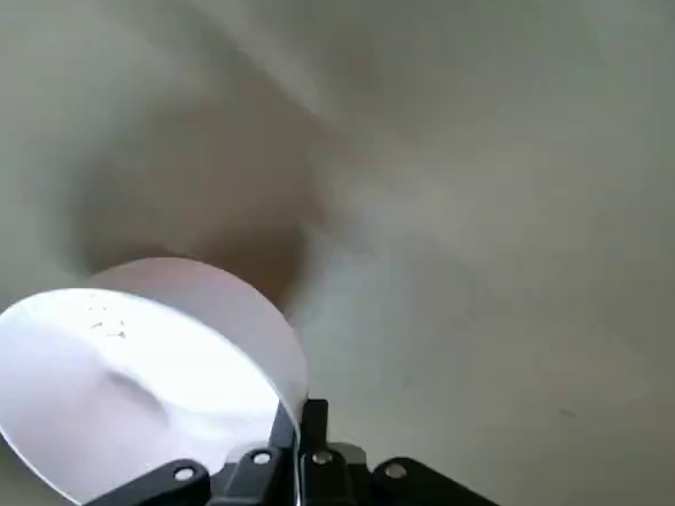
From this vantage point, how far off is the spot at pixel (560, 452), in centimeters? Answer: Roughly 27.8 centimeters.
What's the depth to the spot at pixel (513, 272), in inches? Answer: Estimated at 7.9 inches.
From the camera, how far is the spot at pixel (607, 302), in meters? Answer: 0.213 meters, roughly.
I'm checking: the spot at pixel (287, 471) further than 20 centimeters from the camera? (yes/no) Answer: No
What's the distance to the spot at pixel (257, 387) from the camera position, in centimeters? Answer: Somewhere near 18.5 centimeters.
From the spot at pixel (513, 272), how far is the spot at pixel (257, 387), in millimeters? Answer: roughly 124 millimeters
